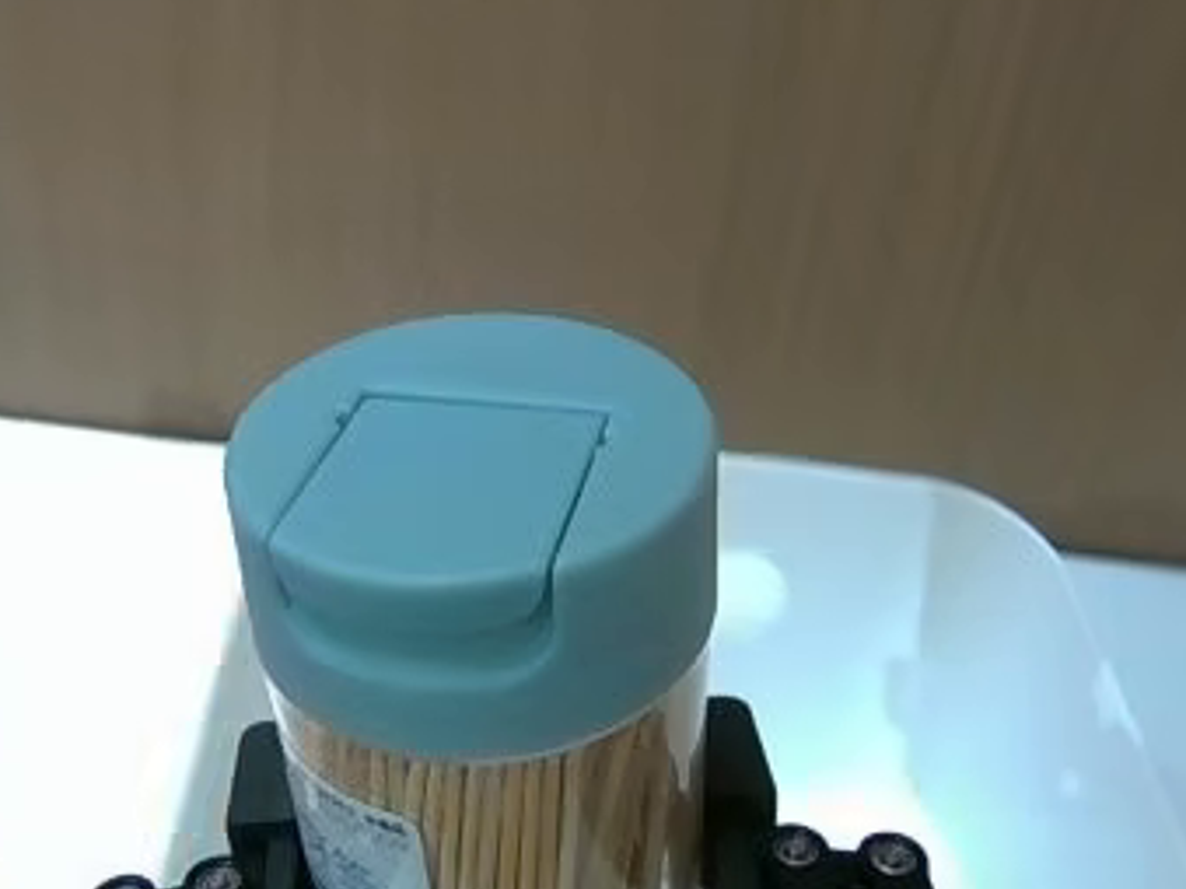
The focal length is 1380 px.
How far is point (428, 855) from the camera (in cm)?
12.2
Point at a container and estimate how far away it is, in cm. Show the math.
Pixel: (467, 495)
Endpoints: (267, 680), (704, 680)
Size in the image = 704 - 267 = 437 px
True size ≈ 3.9 cm
Depth = focal length × true size / size in the image = 1380 × 3.9 / 437 = 12.3 cm
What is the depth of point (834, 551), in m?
0.353
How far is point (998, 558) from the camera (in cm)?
33.8
